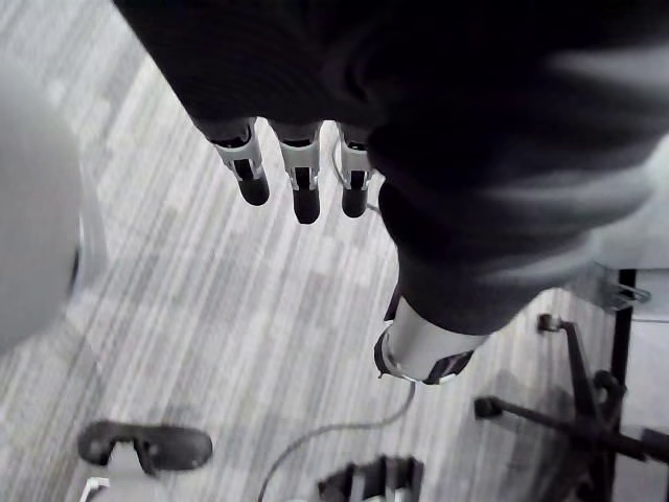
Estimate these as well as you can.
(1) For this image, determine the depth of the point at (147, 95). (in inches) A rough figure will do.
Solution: Approximately 21 in.
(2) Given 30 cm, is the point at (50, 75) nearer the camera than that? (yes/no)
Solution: No.
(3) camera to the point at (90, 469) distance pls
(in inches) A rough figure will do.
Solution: Approximately 19 in.
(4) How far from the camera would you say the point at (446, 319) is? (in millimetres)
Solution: Approximately 88 mm.
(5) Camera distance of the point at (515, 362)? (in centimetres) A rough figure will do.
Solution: Approximately 90 cm.
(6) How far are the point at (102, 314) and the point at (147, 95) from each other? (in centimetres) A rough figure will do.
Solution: Approximately 37 cm.
